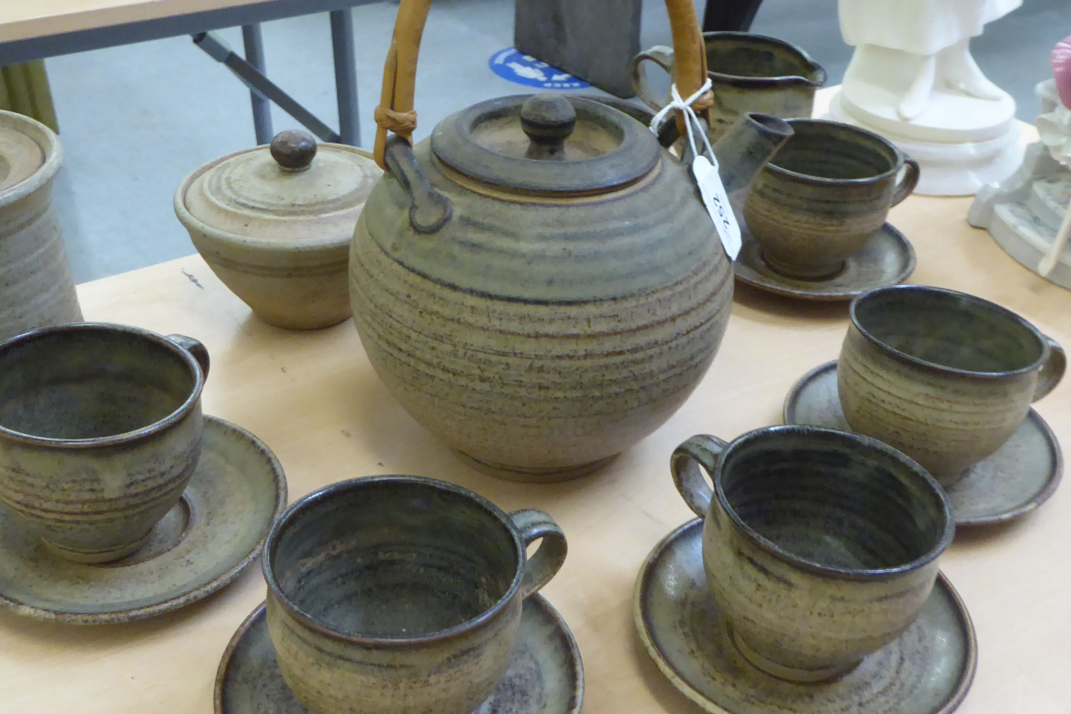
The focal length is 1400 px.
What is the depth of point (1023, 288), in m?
0.859
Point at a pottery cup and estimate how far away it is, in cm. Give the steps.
Pixel: (401, 605)
Edges: (293, 691), (536, 510)
Size in the image = √((536 − 293)² + (691 − 510)²) = 303 px
Real size ≈ 12.0 cm
Distance = focal length × real size / size in the image = 1400 × 12.0 / 303 = 55.4 cm
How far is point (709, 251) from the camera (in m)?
0.629
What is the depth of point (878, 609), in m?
0.525
